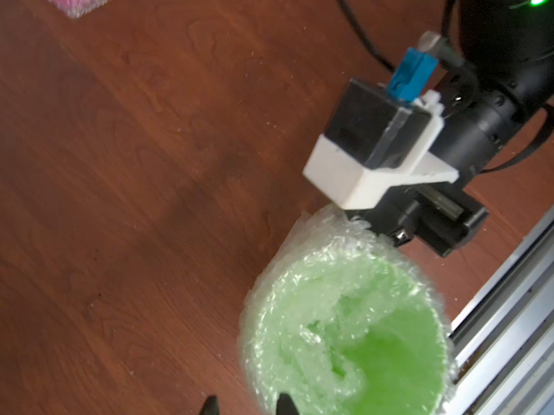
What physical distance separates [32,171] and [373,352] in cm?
35.1

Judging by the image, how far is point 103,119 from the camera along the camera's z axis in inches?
12.16

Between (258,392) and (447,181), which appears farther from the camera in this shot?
(447,181)

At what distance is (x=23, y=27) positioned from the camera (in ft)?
1.045

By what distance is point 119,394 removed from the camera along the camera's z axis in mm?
264

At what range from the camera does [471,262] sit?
319 millimetres

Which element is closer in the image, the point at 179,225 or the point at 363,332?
the point at 363,332

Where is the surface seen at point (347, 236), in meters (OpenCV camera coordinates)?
(0.029, 0.012, 0.129)

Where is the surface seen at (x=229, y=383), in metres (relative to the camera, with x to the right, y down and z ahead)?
(-0.047, 0.162, 0.275)

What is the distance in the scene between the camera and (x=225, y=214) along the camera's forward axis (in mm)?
303

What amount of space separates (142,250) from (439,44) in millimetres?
276

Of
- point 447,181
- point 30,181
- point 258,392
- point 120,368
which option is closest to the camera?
point 258,392

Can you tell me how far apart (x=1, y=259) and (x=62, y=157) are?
0.376 feet

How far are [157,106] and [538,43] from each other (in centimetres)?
29.9

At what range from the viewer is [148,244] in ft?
0.954

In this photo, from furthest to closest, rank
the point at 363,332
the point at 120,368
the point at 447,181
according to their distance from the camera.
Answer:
the point at 120,368 → the point at 447,181 → the point at 363,332

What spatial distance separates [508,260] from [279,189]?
247 mm

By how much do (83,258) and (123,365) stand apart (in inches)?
4.26

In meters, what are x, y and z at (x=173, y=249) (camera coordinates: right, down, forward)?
(-0.107, 0.041, 0.292)

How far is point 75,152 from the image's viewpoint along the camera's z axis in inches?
11.81

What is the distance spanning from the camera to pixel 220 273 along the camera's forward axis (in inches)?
11.52

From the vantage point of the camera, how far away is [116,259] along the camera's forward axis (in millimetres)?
285
